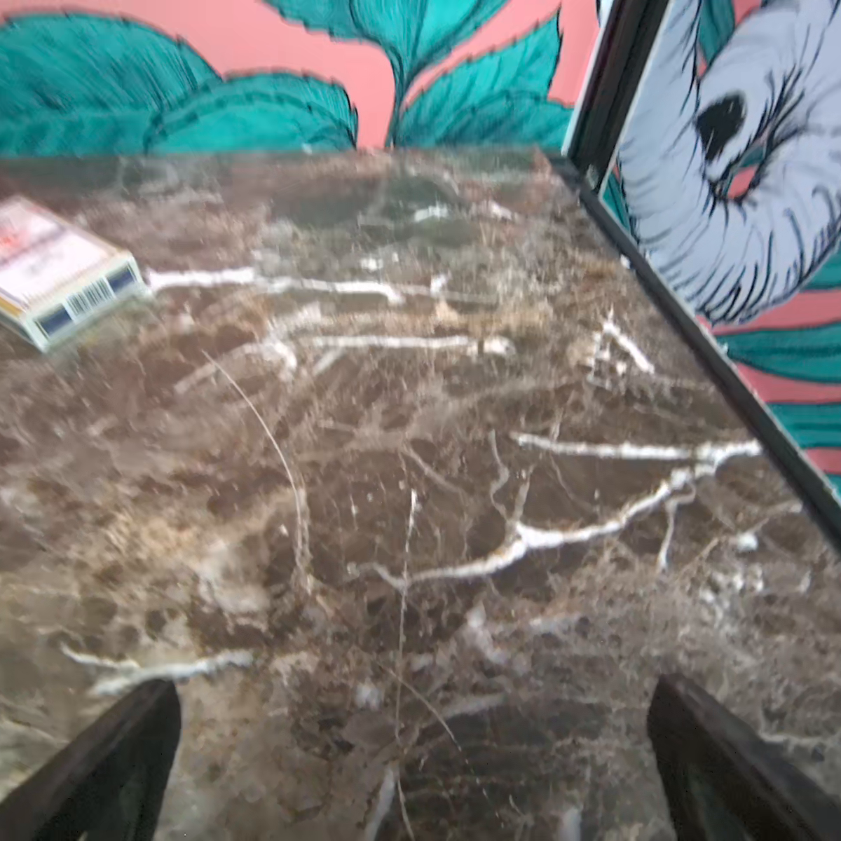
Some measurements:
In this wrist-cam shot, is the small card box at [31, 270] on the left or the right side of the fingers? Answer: Left.
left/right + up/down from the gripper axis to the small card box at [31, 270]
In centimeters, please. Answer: 18.6 cm left, 5.1 cm up.
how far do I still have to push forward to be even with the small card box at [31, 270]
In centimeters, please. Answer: Roughly 17.6 cm.
